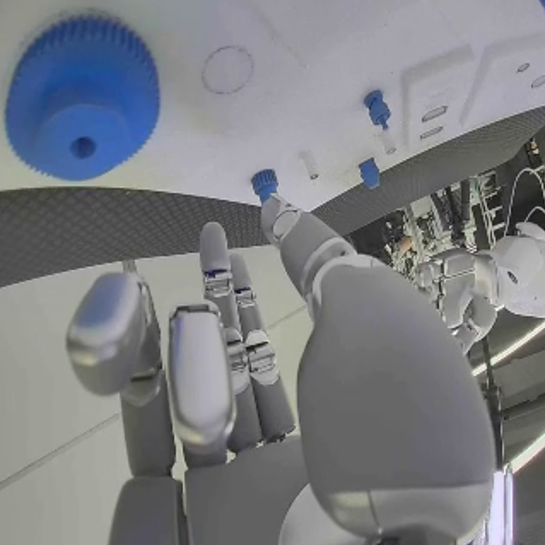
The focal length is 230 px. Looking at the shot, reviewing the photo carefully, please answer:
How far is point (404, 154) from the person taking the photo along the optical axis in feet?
0.813

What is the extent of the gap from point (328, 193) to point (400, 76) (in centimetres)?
19.2

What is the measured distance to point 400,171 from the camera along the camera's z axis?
1.049ft

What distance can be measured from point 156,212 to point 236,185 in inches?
2.88

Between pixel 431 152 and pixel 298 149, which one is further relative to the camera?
pixel 431 152

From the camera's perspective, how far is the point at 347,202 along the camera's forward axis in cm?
39.0

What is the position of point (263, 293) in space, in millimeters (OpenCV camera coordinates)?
(-44, 83, 1175)

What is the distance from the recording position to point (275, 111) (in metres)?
0.130

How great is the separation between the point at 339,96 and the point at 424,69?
0.199ft

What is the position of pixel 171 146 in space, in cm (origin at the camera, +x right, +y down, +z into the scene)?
(-6.0, -6.0, 12.4)

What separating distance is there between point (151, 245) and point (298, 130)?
183mm

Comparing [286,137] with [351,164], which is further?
[351,164]

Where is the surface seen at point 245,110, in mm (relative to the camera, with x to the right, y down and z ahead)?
(-17, -74, 121)

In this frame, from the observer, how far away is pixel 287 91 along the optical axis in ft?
0.384

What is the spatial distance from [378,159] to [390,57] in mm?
152

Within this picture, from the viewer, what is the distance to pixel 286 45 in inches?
3.48

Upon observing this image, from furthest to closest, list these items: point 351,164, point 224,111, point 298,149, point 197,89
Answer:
1. point 351,164
2. point 298,149
3. point 224,111
4. point 197,89

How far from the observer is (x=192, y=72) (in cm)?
8.6

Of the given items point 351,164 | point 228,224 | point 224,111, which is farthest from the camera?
point 228,224

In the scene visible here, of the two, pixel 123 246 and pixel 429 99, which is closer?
pixel 429 99

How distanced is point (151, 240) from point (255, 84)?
0.179 m

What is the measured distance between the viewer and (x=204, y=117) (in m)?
0.114

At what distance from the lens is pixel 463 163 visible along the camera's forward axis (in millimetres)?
347
